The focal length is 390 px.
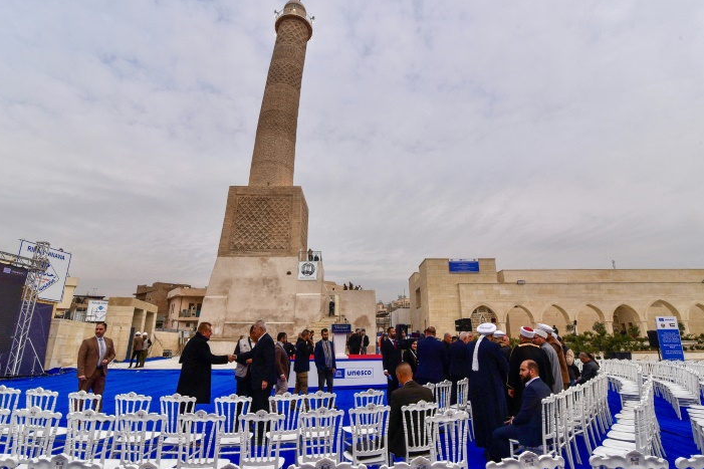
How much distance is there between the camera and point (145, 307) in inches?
656

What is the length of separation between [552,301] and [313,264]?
1867 cm

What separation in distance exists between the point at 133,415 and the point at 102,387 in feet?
10.8

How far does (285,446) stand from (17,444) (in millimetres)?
2236

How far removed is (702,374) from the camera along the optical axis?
25.0ft

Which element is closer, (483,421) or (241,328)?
(483,421)

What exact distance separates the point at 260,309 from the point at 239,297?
104 cm

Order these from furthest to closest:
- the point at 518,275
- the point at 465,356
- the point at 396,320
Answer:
the point at 396,320 → the point at 518,275 → the point at 465,356

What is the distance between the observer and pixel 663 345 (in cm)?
1143

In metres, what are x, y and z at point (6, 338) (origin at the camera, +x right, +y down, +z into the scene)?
(-8.51, 2.58, 9.73)

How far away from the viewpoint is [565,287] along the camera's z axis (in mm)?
26722

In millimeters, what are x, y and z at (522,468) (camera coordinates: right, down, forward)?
(685, 941, 1552)

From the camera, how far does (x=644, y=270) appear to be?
3033 cm

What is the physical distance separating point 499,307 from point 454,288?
10.8ft

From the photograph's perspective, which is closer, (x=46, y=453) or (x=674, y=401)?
(x=46, y=453)

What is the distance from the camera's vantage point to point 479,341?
4063 mm

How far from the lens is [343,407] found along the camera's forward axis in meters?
6.59

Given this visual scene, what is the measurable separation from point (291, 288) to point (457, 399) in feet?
37.8

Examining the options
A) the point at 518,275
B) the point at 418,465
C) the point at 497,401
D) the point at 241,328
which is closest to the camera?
the point at 418,465

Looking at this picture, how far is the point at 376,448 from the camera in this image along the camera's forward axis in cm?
314

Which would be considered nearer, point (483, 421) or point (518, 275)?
point (483, 421)

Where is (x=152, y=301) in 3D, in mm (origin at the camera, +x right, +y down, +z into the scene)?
(-20484, 6925, 40276)

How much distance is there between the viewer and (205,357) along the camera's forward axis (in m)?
4.44
